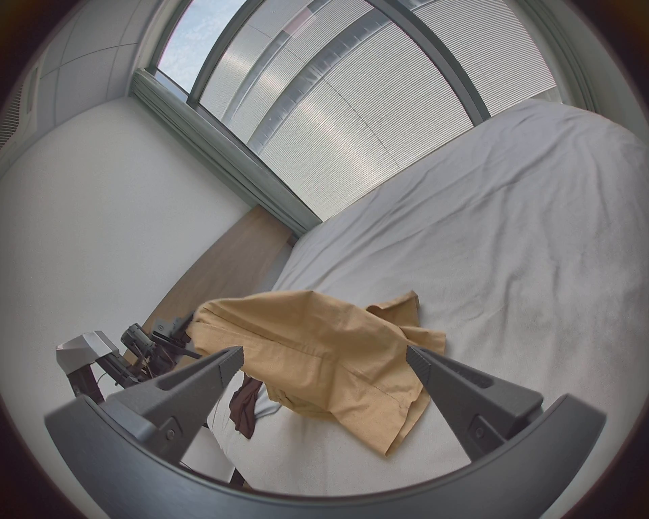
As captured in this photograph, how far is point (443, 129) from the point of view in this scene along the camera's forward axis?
0.811 meters

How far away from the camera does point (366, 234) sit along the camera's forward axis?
27.76 inches

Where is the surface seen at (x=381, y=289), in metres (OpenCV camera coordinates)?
(0.149, 0.077, 0.443)

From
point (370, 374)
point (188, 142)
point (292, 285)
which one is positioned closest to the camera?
point (370, 374)

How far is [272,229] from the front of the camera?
1.399m

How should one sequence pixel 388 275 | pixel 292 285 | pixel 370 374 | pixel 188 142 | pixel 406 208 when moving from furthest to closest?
pixel 188 142 > pixel 292 285 > pixel 406 208 > pixel 388 275 > pixel 370 374

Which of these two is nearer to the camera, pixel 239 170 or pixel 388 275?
pixel 388 275

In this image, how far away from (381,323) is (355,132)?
1.192m

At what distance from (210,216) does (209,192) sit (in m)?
0.235

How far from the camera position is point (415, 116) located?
82.0 centimetres

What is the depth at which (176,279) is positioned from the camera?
82.1 cm

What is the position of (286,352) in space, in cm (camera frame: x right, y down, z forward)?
(-6.7, 16.4, 28.8)

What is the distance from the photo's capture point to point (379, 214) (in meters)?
0.757

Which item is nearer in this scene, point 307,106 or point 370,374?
point 370,374

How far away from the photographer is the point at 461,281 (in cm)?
28.6

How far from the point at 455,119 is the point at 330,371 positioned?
1425mm

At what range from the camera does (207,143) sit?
106.9cm

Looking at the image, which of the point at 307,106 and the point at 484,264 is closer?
the point at 484,264

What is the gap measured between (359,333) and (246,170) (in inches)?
54.05

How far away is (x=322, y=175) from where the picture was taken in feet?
4.103

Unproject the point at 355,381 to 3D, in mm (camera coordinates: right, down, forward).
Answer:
(59, 226, 283)

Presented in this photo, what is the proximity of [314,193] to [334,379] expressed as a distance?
1317 millimetres

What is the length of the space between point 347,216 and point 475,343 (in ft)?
3.128
